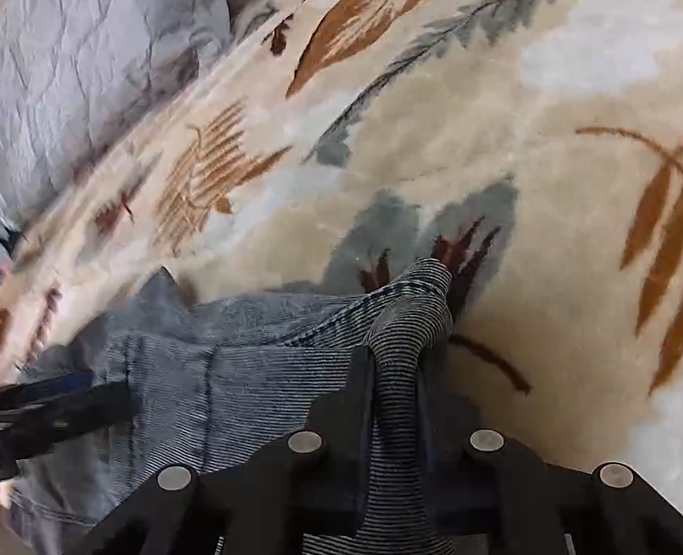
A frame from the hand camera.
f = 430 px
Depth-wise, the jeans at (409, 319) or pixel (484, 164): which comes first? Answer: the jeans at (409, 319)
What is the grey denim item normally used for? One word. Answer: Wearing
Could you work out the distance between the blanket at (623, 84) and the jeans at (409, 319)? Roughly is fine. Answer: 15cm
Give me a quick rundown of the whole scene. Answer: A black gripper has a fold of grey denim clothing between its jaws, with another dark gripper-like part at the left edge. The garment lies on a soft beige blanket printed with brown and grey leaves. Some pale grey quilted fabric shows in the upper left corner.
Measure pixel (233, 1) to the grey quilted pillow at (89, 14), straight line. Roughly is fine. Answer: 22cm
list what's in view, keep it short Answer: Black gripper, grey denim garment, leaf-print blanket, grey quilted fabric
